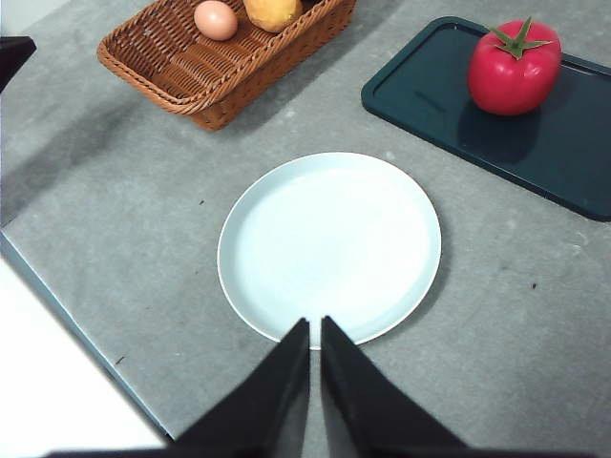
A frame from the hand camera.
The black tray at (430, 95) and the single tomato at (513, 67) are 4 in apart.
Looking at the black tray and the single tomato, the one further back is the black tray.
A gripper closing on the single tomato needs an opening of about 3 in.
